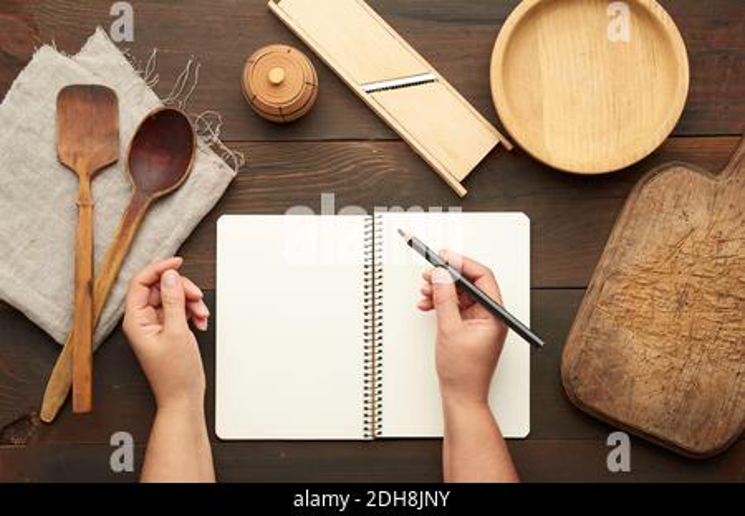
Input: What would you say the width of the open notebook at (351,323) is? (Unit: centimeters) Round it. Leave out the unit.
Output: 29
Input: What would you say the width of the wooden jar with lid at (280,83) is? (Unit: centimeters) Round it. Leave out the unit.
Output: 7
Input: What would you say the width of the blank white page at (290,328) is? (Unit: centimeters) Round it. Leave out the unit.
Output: 14
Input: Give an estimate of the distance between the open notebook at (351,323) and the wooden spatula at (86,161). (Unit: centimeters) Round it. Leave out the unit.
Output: 29
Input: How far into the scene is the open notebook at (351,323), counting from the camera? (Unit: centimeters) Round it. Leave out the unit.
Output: 122
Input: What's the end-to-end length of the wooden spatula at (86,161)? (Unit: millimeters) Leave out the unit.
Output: 307
